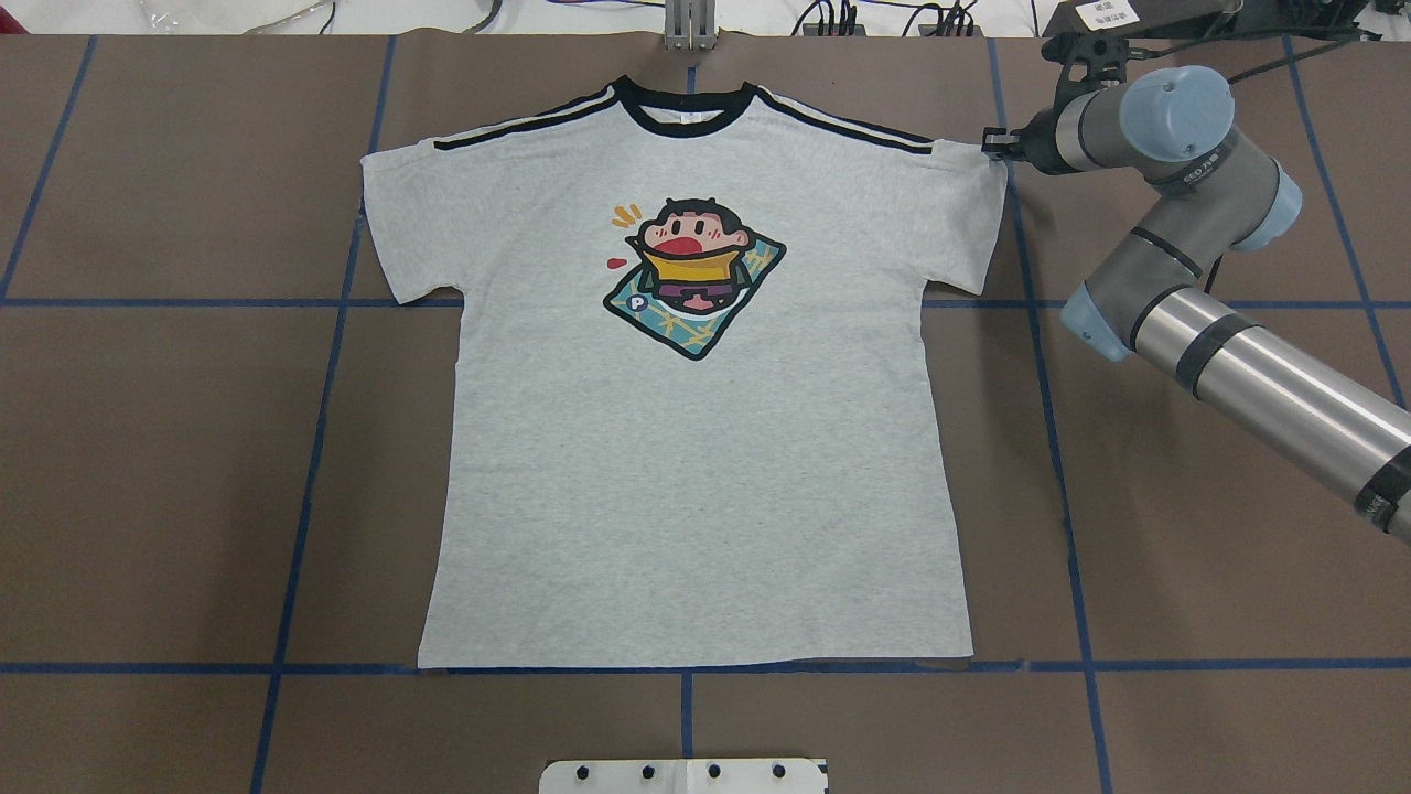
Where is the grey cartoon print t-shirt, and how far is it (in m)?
(693, 417), 0.845 m
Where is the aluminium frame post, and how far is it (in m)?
(688, 24), 0.997 m
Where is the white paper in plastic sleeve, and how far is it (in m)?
(173, 17), 1.162 m
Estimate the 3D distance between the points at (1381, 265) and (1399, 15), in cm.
57.1
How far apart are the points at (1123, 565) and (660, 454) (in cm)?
49.3
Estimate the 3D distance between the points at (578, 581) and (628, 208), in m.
0.444
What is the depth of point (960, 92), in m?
1.017
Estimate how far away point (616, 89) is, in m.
0.989
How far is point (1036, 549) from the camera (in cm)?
79.9
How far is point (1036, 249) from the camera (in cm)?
93.0
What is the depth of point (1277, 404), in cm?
59.6
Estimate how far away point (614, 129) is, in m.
0.979
